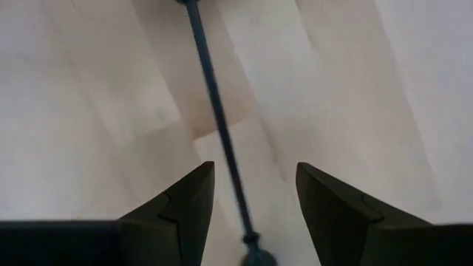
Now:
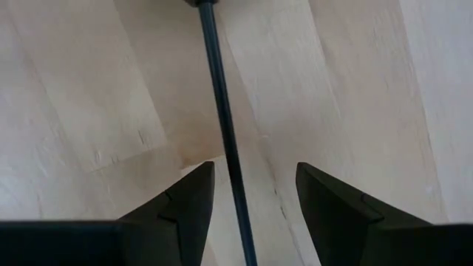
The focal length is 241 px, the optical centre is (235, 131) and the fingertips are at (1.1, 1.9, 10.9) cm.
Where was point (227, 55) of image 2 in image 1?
[226, 45]
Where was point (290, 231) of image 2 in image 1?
[290, 193]
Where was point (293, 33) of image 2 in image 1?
[282, 24]
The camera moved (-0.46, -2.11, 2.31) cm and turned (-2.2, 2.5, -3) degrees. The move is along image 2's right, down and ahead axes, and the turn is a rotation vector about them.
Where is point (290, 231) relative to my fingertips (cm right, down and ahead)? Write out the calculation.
In image 1: (290, 193)
Lens distortion: small
Without the rotation = (290, 193) rotated by (2.2, -2.5, 3) degrees = (276, 185)
Parallax in y = 185 − 231 = -46 px
Pixels from centre = 185 − 131 = 54 px
Depth = (focal length × move down − pixels from centre × move ahead) / parallax = (241 × (-2.11) − 54 × 2.31) / (-46) = (-508.51 − 124.74) / (-46) = -633.25 / (-46) = 13.8 cm
Right of the camera = (x − centre x) × depth / focal length = (290 − 235) × 13.8 / 241 = 3.1 cm
Down from the camera = (y − centre y) × depth / focal length = (231 − 131) × 13.8 / 241 = 5.7 cm
Offset = (right, down, depth) − fingertips = (3.1, 5.7, 13.8) − (1.1, 1.9, 10.9) = (2.0, 3.8, 2.9) cm
Is that point where the fingertips would close? no
